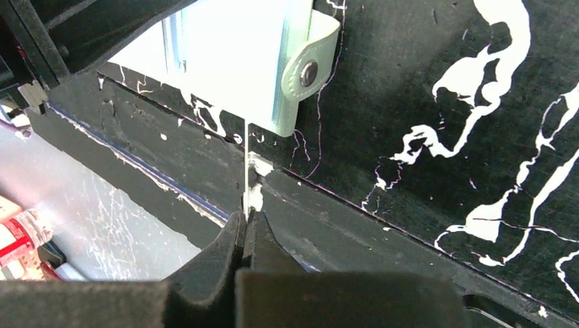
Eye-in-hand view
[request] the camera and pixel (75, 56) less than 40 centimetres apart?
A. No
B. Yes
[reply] B. Yes
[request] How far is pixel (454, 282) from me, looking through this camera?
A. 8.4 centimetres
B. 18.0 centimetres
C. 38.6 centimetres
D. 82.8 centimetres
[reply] B. 18.0 centimetres
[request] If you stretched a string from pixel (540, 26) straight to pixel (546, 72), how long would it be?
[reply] 1.5 centimetres
